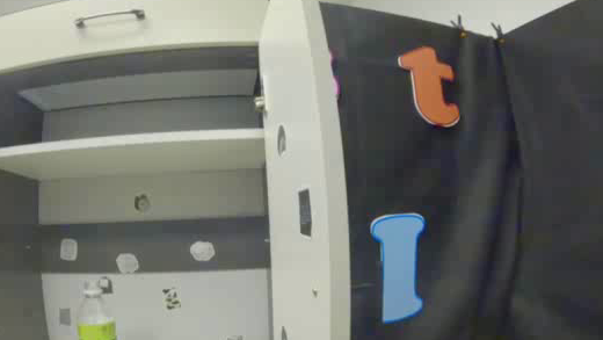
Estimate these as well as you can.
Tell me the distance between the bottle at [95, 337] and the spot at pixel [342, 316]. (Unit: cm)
About 45.7 centimeters.
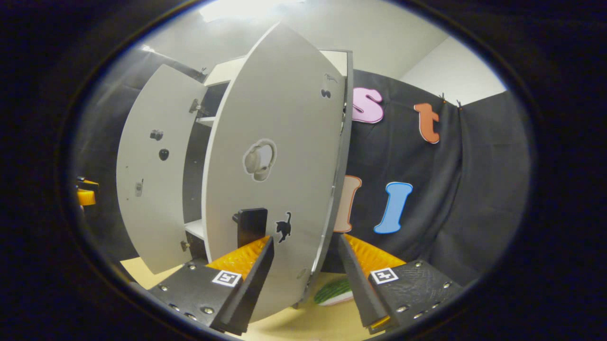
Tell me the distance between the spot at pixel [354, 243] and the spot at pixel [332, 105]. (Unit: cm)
About 28.2 centimeters.
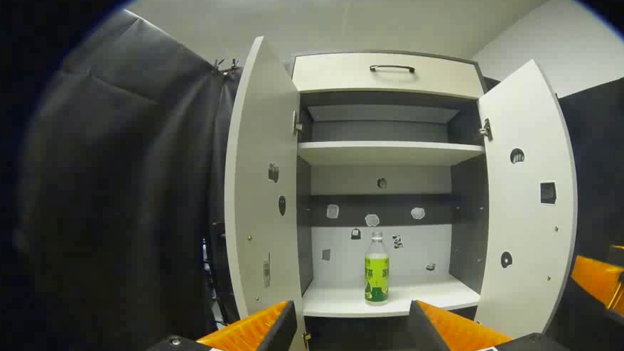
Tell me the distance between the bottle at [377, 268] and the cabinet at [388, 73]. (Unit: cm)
About 54.0 centimeters.
